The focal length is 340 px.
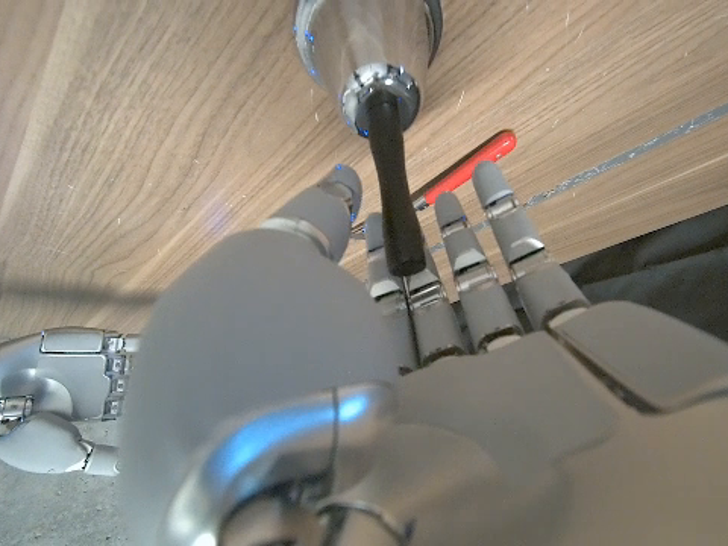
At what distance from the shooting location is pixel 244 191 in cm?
28.9

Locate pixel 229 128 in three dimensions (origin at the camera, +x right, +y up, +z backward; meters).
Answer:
(-0.084, 0.085, -0.229)

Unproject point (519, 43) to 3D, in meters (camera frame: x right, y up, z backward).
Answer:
(0.091, 0.122, -0.190)

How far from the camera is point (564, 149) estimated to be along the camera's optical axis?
0.279 metres

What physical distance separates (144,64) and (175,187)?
101 millimetres

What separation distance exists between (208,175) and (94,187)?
0.259 ft

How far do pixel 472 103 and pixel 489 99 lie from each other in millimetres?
11

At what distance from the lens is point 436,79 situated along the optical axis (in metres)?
0.207

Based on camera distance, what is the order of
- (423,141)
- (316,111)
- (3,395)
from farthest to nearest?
(3,395), (423,141), (316,111)

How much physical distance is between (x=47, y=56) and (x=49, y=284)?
0.303 metres

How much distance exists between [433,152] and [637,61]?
0.143m

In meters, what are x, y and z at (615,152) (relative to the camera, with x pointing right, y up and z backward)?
(0.231, 0.102, -0.290)

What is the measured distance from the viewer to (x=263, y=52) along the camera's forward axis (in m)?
0.186

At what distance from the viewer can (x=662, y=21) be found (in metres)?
0.184

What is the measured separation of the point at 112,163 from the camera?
0.247 meters

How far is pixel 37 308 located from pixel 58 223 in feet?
0.743

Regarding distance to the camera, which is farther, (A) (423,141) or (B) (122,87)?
(A) (423,141)

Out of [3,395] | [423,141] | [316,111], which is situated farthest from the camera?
[3,395]

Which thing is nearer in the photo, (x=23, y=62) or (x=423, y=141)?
(x=23, y=62)

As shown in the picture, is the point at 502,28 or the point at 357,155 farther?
the point at 357,155

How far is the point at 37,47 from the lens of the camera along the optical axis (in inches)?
6.96

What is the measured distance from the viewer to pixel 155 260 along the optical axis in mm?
378

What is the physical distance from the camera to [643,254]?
1.574 ft
